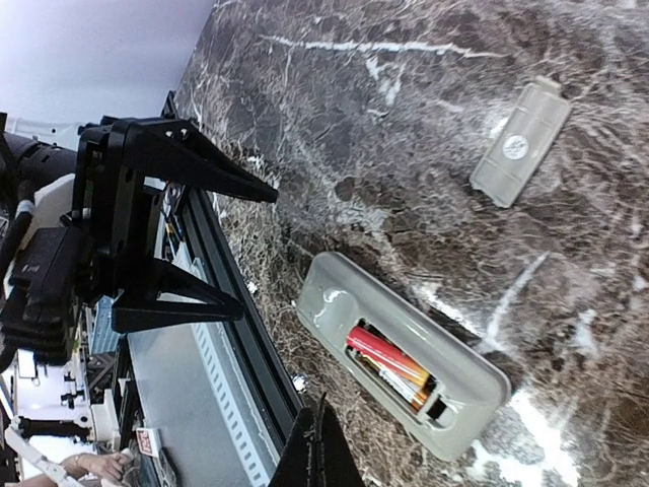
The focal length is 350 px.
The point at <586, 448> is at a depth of nine centimetres.
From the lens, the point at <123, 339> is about seventy-one centimetres away.
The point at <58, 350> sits nine centimetres from the camera.
